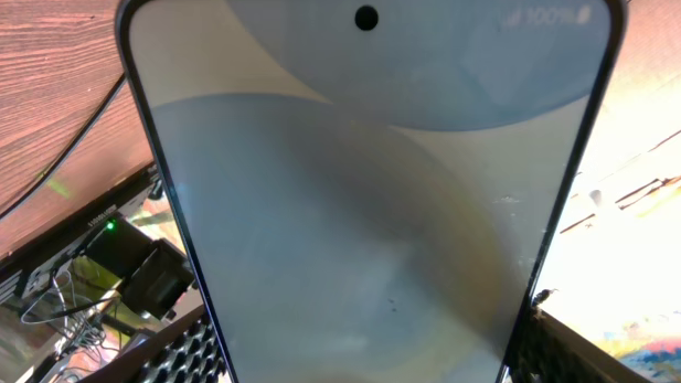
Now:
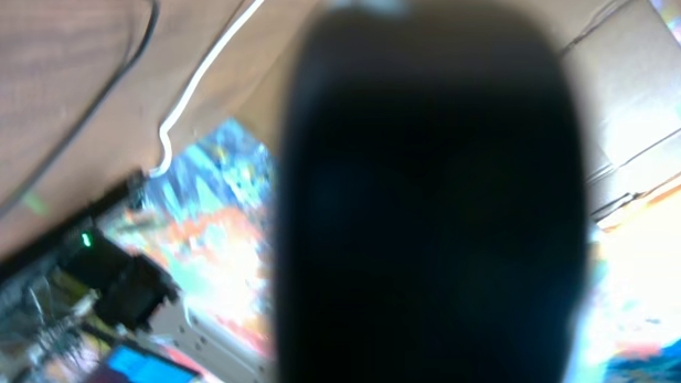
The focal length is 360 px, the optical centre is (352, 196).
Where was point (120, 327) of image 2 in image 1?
[145, 314]
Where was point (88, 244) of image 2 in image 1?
[111, 227]
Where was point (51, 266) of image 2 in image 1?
[75, 250]
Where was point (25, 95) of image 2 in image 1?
[50, 67]
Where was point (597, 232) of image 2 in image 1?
[621, 219]
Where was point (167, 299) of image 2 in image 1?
[190, 285]
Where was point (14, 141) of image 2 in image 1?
[39, 118]
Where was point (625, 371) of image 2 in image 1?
[651, 364]
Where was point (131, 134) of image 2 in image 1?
hidden
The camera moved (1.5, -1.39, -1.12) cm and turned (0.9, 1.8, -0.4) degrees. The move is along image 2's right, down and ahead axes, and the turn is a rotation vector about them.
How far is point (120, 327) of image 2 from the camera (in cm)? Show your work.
Match in image 1: (145, 314)
Lens distortion: small
Without the rotation = (145, 314) rotated by (-0.9, -1.8, 0.4) degrees = (128, 321)
Disparity in x = 128 − 120 = 8 px, too small to triangulate
Depth ≈ 43.2 cm
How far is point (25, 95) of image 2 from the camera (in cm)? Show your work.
Match in image 1: (50, 67)
Lens distortion: small
Without the rotation = (50, 67) rotated by (-0.9, -1.8, 0.4) degrees = (33, 68)
Disparity in y = 68 − 95 = -27 px
Pixels from centre = 68 − 196 = -128 px
Depth = (focal length × move down − pixels from centre × move ahead) / disparity = (360 × (-1.39) − (-128) × (-1.12)) / (-27) = (-500.4 − 143.36) / (-27) = -643.76 / (-27) = 23.8 cm
